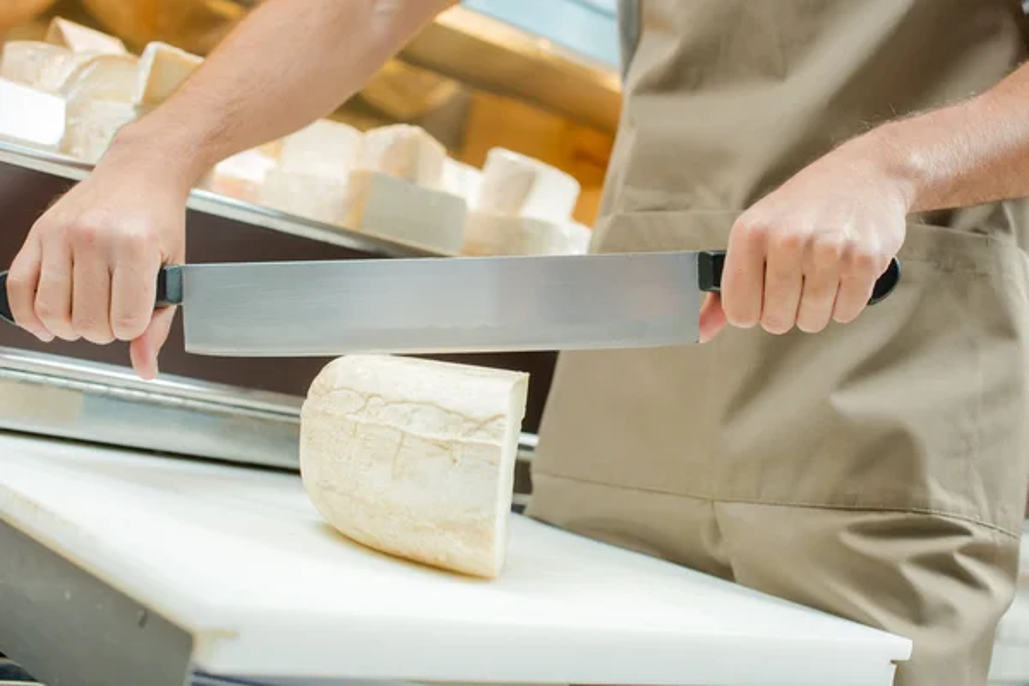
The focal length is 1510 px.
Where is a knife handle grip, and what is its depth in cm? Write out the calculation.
Position in the image: (719, 263)
Endpoints: (697, 270), (897, 282)
Size in pixels = sqrt((897 - 697)^2 + (282 - 270)^2) = 200 px
True size ≈ 11.5 cm
Distance from the camera = focal length * true size / size in pixels = 1510 * 11.5 / 200 = 86.8 cm
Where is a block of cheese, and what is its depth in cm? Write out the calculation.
Position in the image: (415, 457)
Endpoints: (311, 385), (508, 522)
Size in pixels = sqrt((508 - 311)^2 + (522 - 385)^2) = 240 px
True size ≈ 13.1 cm
Distance from the camera = focal length * true size / size in pixels = 1510 * 13.1 / 240 = 82.4 cm
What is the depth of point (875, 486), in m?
0.903
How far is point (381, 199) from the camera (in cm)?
118.4
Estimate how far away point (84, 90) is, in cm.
115.6
